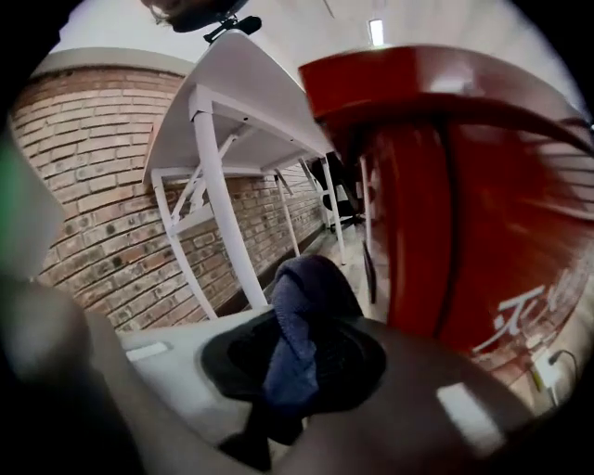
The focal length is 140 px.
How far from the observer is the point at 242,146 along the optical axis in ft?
1.410

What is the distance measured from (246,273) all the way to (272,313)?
0.193m

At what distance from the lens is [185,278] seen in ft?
1.727

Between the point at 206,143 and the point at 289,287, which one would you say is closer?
the point at 289,287

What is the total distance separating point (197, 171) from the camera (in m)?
0.410

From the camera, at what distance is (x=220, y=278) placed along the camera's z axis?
68.6cm

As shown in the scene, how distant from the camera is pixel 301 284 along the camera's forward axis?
96 millimetres

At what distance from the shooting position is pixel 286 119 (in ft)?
1.182

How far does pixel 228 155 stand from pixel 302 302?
1.951ft

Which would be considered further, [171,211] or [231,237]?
[171,211]

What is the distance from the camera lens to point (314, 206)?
2000mm

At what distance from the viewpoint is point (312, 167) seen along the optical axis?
1161 millimetres

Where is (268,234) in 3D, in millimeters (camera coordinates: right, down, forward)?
(-233, -16, 1085)

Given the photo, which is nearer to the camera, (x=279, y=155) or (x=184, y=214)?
(x=184, y=214)

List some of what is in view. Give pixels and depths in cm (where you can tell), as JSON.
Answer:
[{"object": "big red fire extinguisher box", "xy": [464, 205]}, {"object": "bunched dark blue cloth", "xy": [306, 279], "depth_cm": 9.7}, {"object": "brick wall", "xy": [84, 159]}, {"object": "white table", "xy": [233, 84]}]

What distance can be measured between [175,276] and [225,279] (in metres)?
0.270

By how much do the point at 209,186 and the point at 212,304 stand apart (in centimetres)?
66.3

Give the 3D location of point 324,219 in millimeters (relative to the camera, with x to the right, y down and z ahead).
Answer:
(395, -257, 2101)
